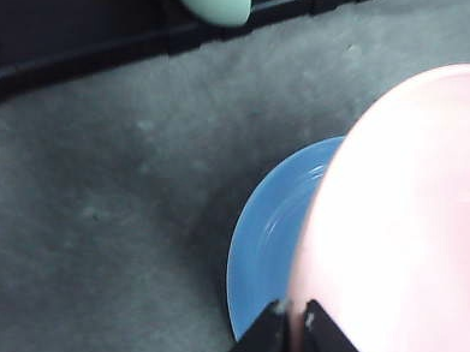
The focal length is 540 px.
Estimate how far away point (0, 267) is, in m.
0.303
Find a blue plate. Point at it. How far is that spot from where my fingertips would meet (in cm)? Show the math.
Where the fingertips would meet: at (298, 319), depth ≈ 12.3 cm
Blue plate: at (267, 230), depth ≈ 33.8 cm
Ahead = object depth − fingertip depth = 33.8 − 12.3 = 21.5 cm
Right of the fingertips ≈ -1.8 cm
Down from the fingertips ≈ -0.4 cm
Total distance = √(ahead² + right² + down²) = √(21.5² + (-1.8)² + (-0.4)²) = 21.6 cm
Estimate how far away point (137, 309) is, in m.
0.314
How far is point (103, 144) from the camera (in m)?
0.345
